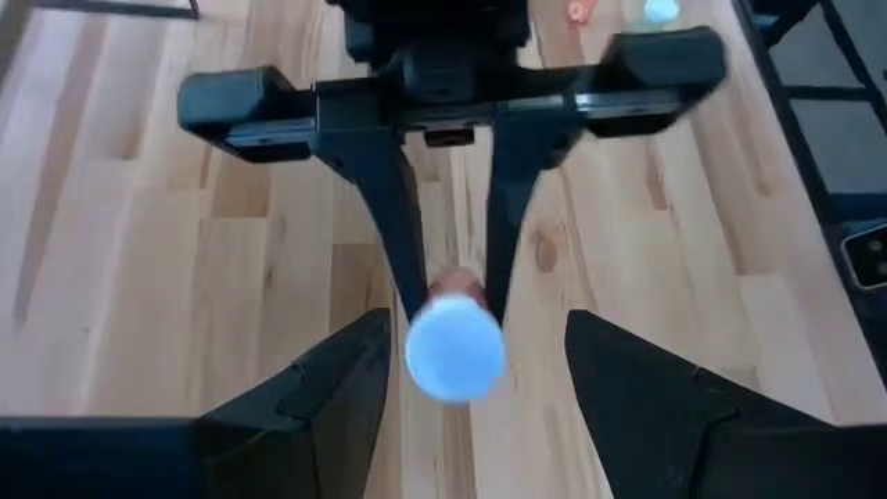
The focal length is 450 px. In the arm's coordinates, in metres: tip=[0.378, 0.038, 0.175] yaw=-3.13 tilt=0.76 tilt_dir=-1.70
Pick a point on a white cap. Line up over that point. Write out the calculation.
White cap: at (453, 338)
Where the gripper would land: (483, 336)
Gap right in the picture ~ -0.008 m
Gap up in the picture ~ -0.001 m
Picture right, in the arm's axes = (cos(yaw), sin(yaw)) = (cos(-3.13), sin(-3.13)) = (-1.000, -0.012)
Picture up, in the arm's axes = (-sin(yaw), cos(yaw)) = (0.012, -1.000)
Move = gap right * picture right + gap up * picture up = -0.008 * (-1.000, -0.012) + (-0.001) * (0.012, -1.000) = (0.008, 0.001) m
New position = tip + move = (0.378, 0.038) + (0.008, 0.001) = (0.386, 0.039) m
Distance to move = sqrt(0.008**2 + 0.001**2) = 0.008 m
Lined up to begin with (within 0.02 m)? 0.008 < 0.02, so yes
